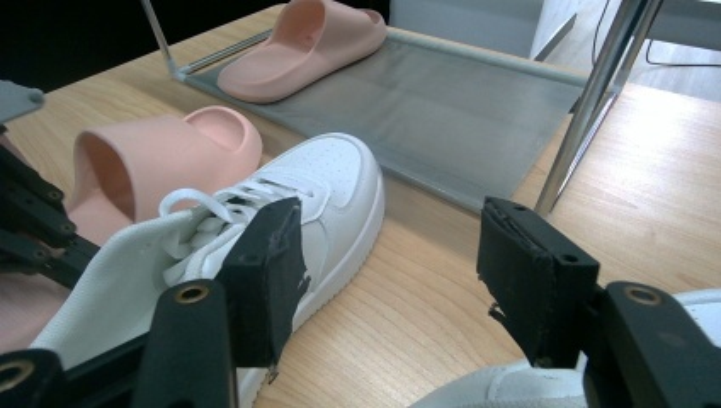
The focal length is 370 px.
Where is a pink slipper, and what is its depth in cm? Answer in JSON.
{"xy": [143, 157], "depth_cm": 26.6}
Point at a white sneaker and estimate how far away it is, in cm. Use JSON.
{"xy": [169, 250], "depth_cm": 18.4}
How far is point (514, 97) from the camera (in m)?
0.41
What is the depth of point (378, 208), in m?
0.27
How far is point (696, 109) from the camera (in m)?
0.38
